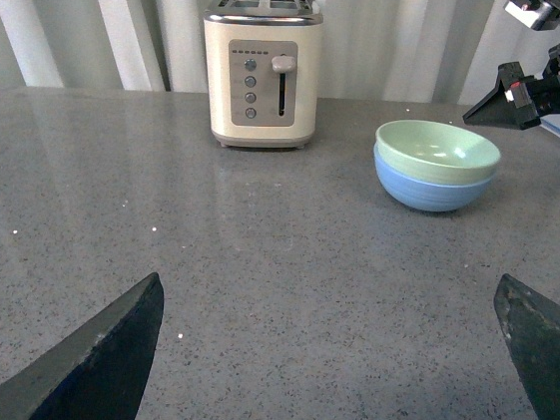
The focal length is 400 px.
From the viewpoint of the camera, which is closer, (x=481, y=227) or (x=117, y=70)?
(x=481, y=227)

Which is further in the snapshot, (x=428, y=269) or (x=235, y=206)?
(x=235, y=206)

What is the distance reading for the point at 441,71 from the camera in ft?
2.515

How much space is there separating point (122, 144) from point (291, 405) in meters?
0.462

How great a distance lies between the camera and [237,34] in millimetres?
476

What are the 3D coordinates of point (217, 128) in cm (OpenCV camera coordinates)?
(-8.7, -11.3, 55.0)

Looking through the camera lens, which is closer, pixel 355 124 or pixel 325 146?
pixel 325 146

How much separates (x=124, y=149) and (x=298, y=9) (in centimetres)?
30.9

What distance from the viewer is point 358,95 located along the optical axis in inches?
30.87

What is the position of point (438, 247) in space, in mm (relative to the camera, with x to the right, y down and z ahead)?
(161, 38, 400)

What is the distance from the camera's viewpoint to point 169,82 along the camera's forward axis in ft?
2.642

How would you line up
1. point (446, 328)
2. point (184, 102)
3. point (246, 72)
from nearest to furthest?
point (446, 328)
point (246, 72)
point (184, 102)

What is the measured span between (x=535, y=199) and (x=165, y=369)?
18.31 inches

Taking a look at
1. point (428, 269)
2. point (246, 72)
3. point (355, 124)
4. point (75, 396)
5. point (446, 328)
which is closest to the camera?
point (75, 396)

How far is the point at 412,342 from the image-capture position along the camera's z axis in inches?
11.96

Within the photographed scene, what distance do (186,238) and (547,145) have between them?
59.1cm

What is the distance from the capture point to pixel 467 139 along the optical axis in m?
0.482

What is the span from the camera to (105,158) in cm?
54.8

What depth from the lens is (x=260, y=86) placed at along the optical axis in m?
0.508

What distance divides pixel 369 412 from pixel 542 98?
33.0 centimetres

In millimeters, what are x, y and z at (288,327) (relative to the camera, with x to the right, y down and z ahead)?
(7, 92, 313)

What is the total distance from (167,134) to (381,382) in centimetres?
48.6

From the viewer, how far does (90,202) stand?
45.5 cm
